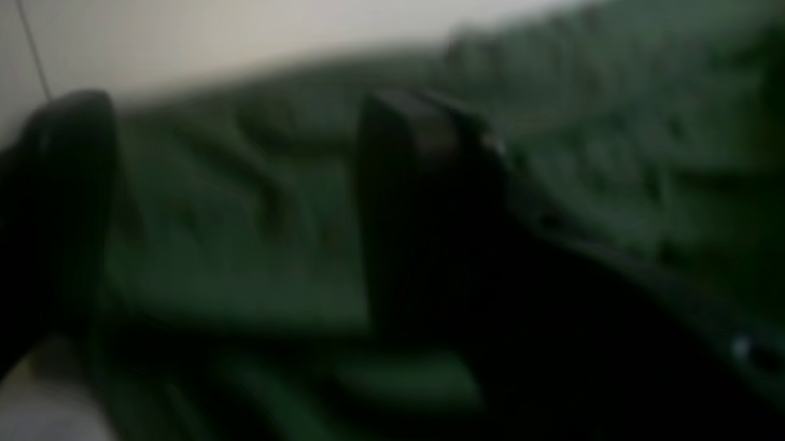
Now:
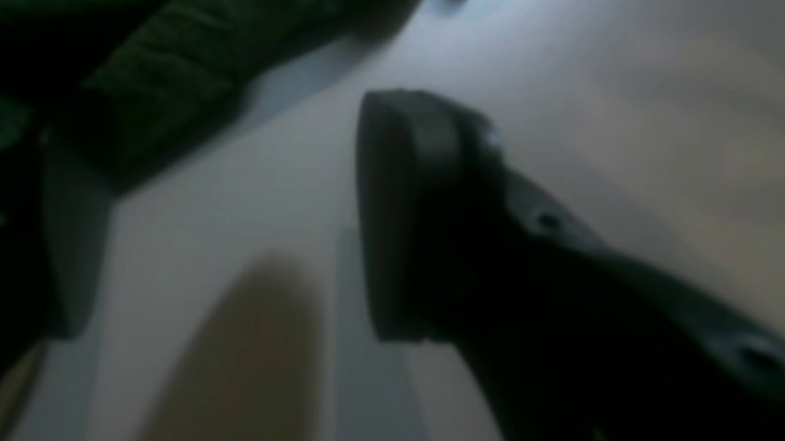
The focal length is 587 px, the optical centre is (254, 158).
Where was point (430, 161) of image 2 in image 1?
on the gripper
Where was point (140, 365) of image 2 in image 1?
out of view
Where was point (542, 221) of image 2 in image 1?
on the gripper
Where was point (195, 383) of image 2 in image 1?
out of view
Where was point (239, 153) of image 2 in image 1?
out of view
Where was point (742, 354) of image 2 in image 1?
on the gripper
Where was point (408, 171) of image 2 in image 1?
on the gripper
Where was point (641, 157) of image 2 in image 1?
out of view
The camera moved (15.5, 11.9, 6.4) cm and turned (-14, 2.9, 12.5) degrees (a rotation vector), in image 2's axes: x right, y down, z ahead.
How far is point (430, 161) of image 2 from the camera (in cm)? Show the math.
Same point in image 1: it moves with the camera, so can't triangulate
Depth: about 7.6 cm
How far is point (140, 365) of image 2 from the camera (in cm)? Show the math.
Same point in image 1: out of view, so can't triangulate
Depth: about 11.9 cm
